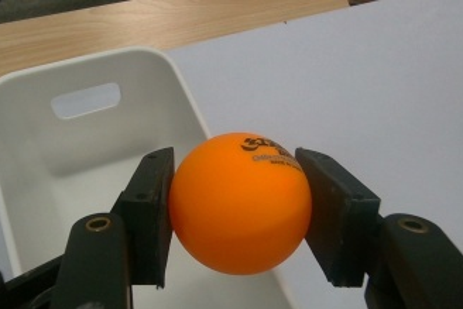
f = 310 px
- Find the true width of the orange ball. Report lengths in millimeters.
- Roughly 40 mm.
- Please report the distance between the lens and the orange ball. Report lengths in millimeters.
- Roughly 80 mm.
